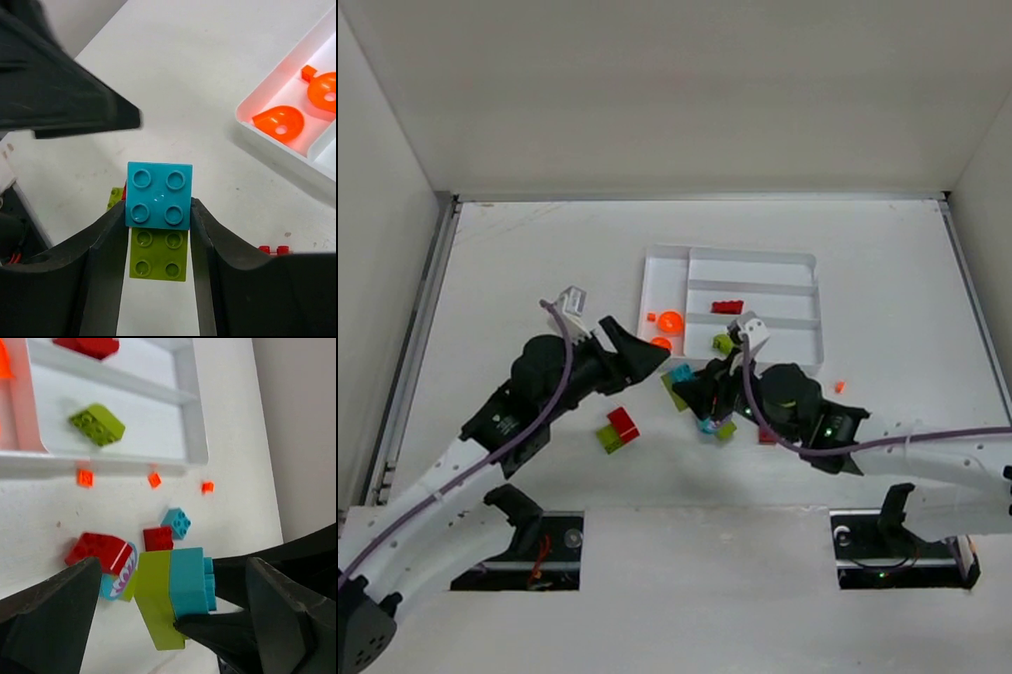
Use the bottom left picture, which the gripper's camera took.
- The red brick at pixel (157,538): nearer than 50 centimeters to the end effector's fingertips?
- Yes.
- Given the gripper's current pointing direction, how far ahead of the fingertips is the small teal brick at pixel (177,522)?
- It's 19.4 centimeters.
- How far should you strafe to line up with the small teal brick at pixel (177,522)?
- 1.1 centimeters to the left.
